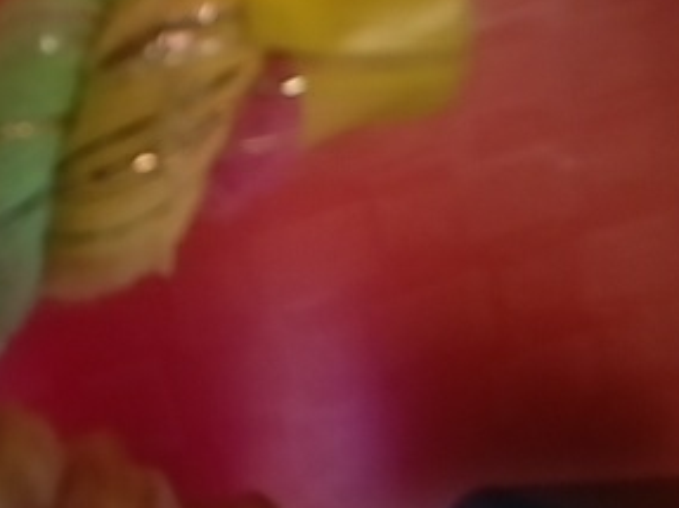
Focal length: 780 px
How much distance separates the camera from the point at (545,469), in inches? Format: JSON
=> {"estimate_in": 2.7}
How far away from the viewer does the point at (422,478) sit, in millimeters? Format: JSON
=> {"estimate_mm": 65}
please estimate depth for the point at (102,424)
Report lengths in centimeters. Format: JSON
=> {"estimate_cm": 5.5}
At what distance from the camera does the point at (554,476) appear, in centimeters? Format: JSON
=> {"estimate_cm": 6.9}
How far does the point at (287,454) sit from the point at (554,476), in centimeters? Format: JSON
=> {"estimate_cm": 2.4}
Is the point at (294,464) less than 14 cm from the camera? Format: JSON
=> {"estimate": true}
